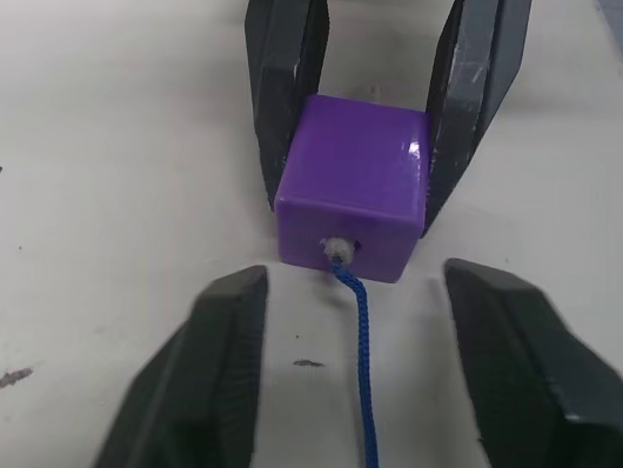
[request] Any idea how far pixel (x=307, y=251) is from pixel (x=40, y=435)? (Unit: centimeters) Reply in plain English.
[reply] The distance from pixel (x=307, y=251) to pixel (x=40, y=435) is 6.4 cm.
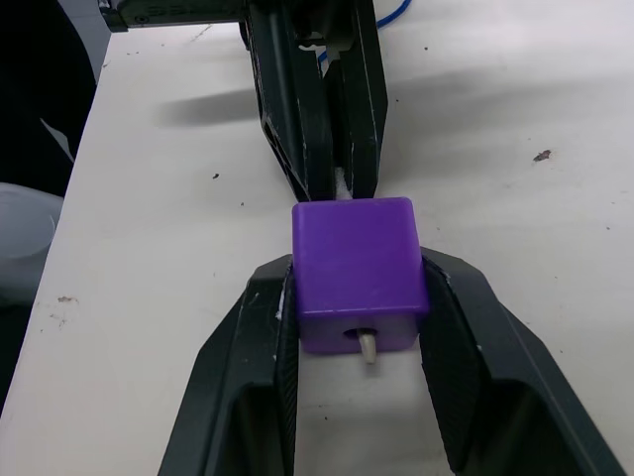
[request] Any idea how far pixel (x=341, y=382) is from the purple block located at (x=357, y=271)? (Unit: centimeters) Reply in plain English.
[reply] The distance from pixel (x=341, y=382) to the purple block located at (x=357, y=271) is 3.0 cm.
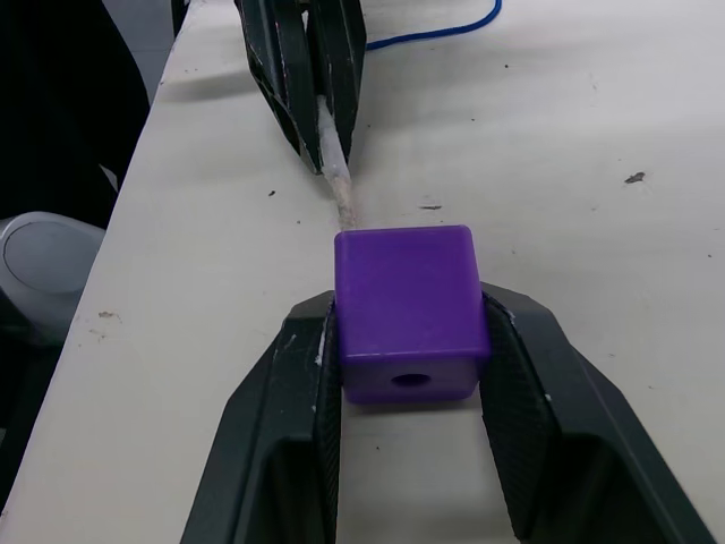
[request] Any idea how far the purple block located at (x=407, y=313) is from pixel (x=514, y=321)? (Unit: centimeters) Reply in plain English.
[reply] The distance from the purple block located at (x=407, y=313) to pixel (x=514, y=321) is 1.8 cm.
